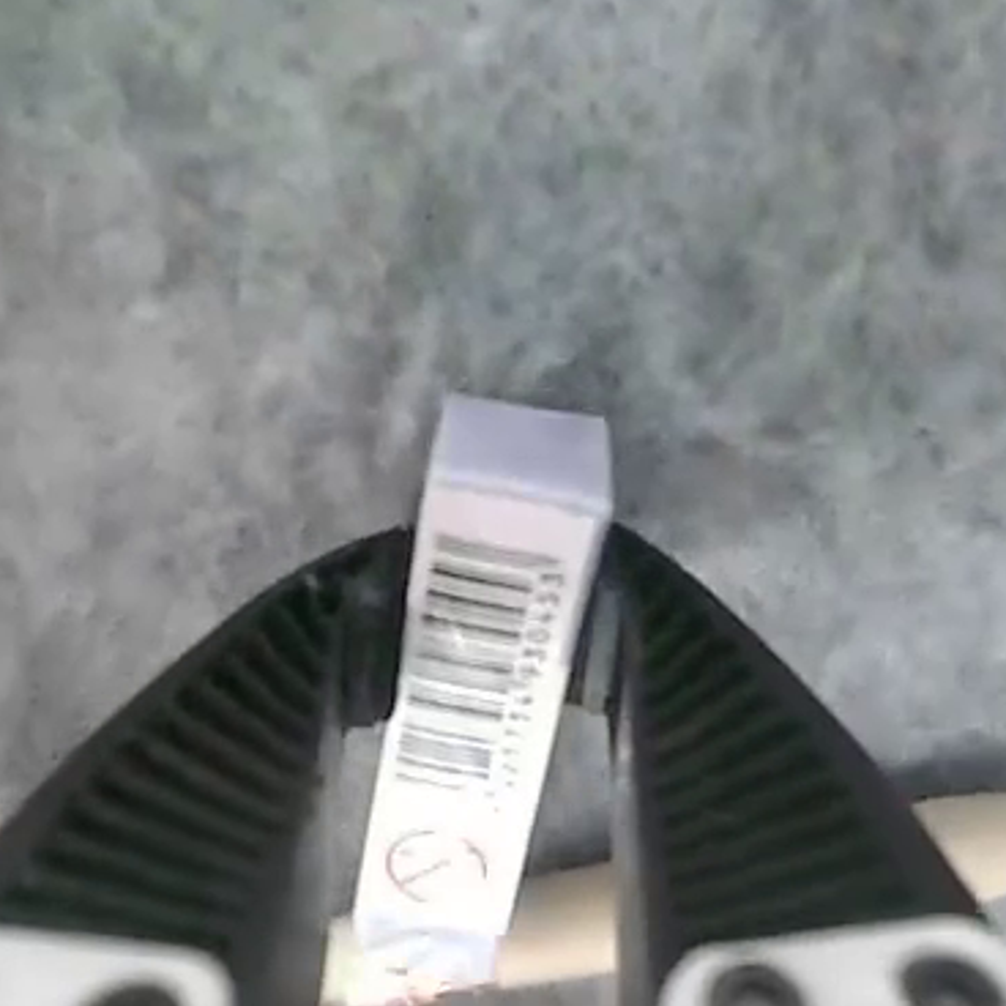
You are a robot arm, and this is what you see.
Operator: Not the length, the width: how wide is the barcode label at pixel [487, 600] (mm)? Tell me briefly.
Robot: 12 mm or so.
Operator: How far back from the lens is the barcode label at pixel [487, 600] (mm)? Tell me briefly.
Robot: It's 115 mm away.
